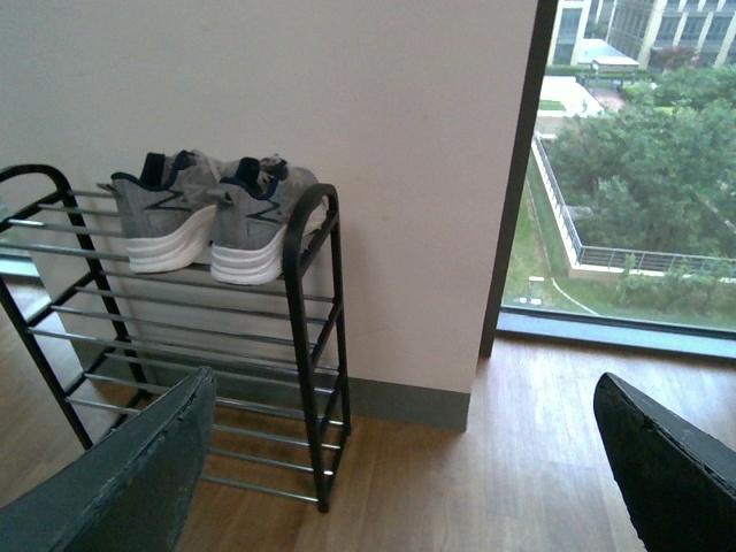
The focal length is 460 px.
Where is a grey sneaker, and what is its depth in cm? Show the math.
Pixel: (257, 198)
Endpoints: (225, 282), (275, 156)
Size in the image = √((275 − 225)² + (282 − 156)²) = 136 px
Actual size ≈ 16.4 cm
Distance = focal length × actual size / size in the image = 460 × 16.4 / 136 = 55.5 cm
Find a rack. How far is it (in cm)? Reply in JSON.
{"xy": [139, 332], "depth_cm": 90.0}
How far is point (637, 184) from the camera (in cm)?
97.1
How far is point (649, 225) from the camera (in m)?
1.020
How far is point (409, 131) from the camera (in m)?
0.591
